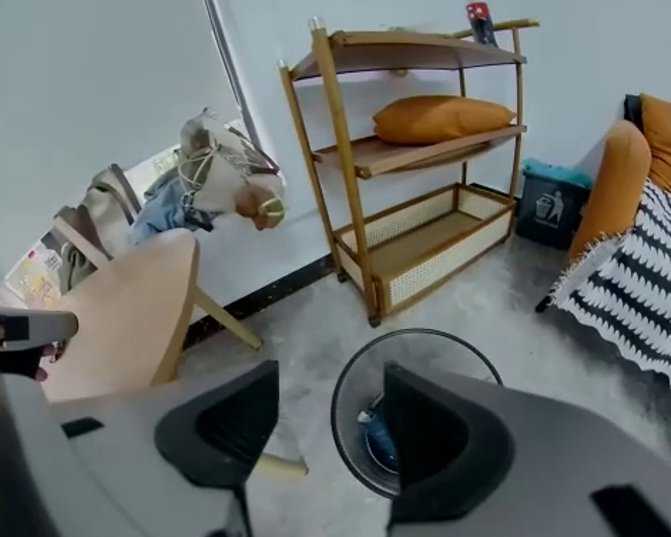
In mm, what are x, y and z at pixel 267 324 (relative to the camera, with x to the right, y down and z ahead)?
(-244, 200, 736)

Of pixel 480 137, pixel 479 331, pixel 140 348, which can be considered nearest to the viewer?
pixel 140 348

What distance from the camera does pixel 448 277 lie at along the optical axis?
0.653 meters

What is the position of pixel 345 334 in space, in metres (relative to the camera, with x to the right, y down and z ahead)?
(0.031, 0.201, 0.642)

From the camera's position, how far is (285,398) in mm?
529

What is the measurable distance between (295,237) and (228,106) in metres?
0.488

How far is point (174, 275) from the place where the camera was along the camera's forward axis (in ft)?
0.794

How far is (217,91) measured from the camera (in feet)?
1.639

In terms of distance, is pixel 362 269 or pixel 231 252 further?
pixel 231 252

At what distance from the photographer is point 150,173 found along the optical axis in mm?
522

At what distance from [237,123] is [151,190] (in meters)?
0.342

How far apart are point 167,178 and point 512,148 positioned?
1.301m

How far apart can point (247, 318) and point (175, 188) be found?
512 mm

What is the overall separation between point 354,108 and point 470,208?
65.1 cm

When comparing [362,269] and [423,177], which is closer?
[362,269]

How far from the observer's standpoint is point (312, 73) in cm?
38.5

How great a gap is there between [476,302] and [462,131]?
49.9 centimetres

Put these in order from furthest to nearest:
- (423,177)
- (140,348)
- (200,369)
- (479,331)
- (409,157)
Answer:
(423,177)
(200,369)
(479,331)
(409,157)
(140,348)

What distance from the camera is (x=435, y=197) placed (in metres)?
0.835

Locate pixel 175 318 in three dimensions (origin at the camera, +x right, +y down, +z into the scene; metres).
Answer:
(-0.158, 0.050, 0.181)

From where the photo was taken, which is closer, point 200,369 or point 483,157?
point 200,369

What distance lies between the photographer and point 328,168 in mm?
628

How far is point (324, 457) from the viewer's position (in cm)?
40.3
